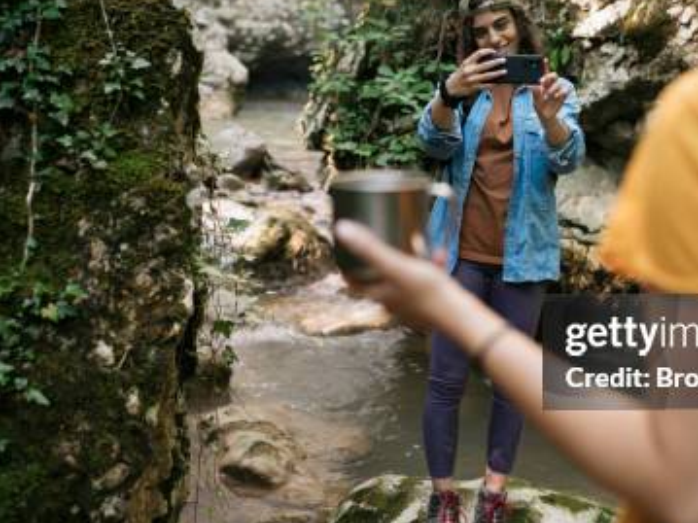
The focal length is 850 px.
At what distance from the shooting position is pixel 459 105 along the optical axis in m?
2.97

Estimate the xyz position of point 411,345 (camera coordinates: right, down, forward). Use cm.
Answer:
(48, 64, 653)

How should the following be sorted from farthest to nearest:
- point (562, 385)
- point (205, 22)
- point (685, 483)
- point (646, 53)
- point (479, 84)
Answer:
point (205, 22) → point (646, 53) → point (479, 84) → point (562, 385) → point (685, 483)

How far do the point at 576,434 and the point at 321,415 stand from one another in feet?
15.5

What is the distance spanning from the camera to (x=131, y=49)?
10.2ft

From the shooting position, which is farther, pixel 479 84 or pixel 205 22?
pixel 205 22

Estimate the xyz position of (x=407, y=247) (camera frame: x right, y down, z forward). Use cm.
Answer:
(8, -2, 113)

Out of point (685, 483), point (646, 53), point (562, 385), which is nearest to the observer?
point (685, 483)

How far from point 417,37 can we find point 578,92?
137cm

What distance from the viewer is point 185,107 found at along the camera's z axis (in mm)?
3281

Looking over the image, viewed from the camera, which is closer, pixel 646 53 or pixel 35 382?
pixel 35 382

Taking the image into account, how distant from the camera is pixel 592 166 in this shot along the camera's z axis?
5459 millimetres

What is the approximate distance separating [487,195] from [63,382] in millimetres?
1499

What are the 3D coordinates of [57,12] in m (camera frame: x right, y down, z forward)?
(-1.02, -0.88, 3.07)

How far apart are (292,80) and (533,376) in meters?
16.6

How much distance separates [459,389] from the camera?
9.82ft

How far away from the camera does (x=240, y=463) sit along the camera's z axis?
4676 mm

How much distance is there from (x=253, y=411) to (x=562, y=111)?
3.29 meters

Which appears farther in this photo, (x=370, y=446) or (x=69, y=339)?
(x=370, y=446)

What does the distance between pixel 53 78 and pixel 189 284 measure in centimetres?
85

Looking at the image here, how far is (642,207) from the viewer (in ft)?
2.75

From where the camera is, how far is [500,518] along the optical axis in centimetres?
305

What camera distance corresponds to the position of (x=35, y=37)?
3.07 metres
